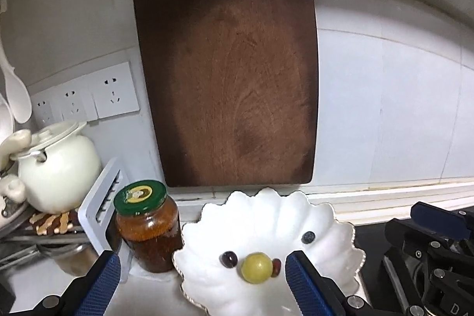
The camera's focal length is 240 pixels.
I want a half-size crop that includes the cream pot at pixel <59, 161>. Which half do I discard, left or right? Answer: right
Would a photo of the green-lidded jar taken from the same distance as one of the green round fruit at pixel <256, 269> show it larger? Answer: yes
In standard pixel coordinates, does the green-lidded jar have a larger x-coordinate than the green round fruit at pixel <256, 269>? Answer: no
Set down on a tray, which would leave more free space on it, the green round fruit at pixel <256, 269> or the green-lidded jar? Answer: the green round fruit
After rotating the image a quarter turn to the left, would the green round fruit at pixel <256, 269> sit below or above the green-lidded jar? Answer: above
